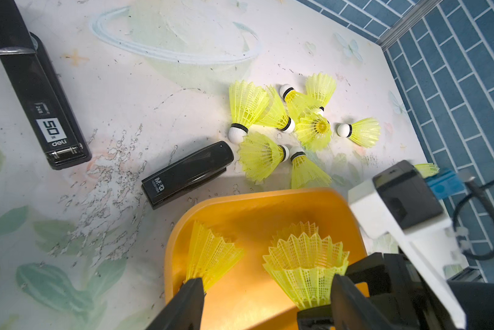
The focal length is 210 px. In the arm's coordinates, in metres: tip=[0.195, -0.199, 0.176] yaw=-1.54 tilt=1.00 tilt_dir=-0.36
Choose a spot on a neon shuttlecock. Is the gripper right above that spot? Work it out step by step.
Neon shuttlecock: pixel (247, 97)
Going straight down, the gripper lands at: (197, 271)
Offset right in the image ~ 0.039 m
Offset up in the image ~ 0.205 m
Image right, in the arm's axes = (cos(yaw), sin(yaw)) = (cos(-1.54), sin(-1.54)) = (0.031, -1.000)
Image up, in the arm's axes = (-sin(yaw), cos(yaw)) = (1.000, 0.031)
Move = offset right * image right + offset up * image up = 0.039 * (0.031, -1.000) + 0.205 * (1.000, 0.031) = (0.206, -0.033) m
Target = tip + move = (0.195, -0.199) + (0.206, -0.033) = (0.401, -0.232) m
Length of the move = sqrt(0.206**2 + (-0.033)**2) = 0.209 m
Lined up (within 0.02 m)? 0.209 >= 0.02, so no
